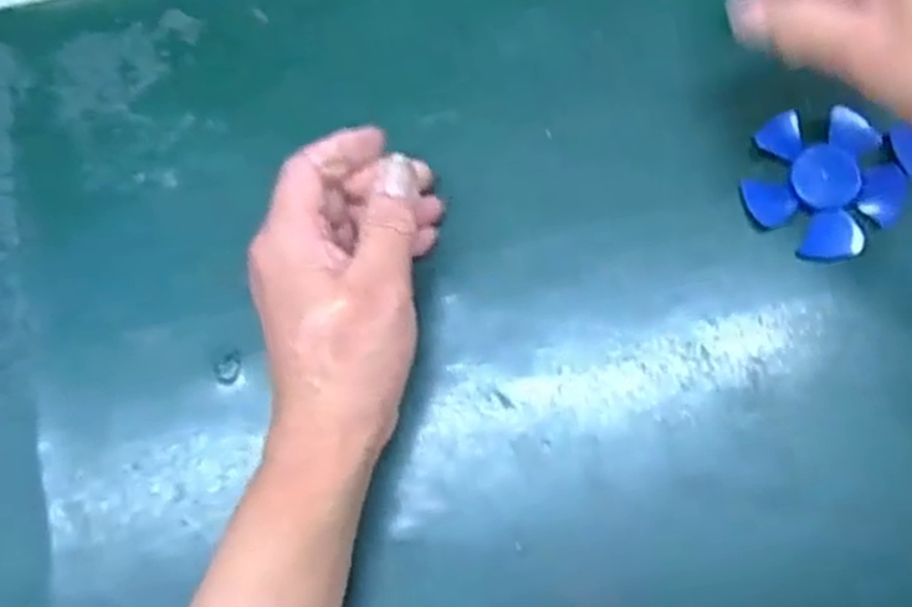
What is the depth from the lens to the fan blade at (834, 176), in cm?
42.9
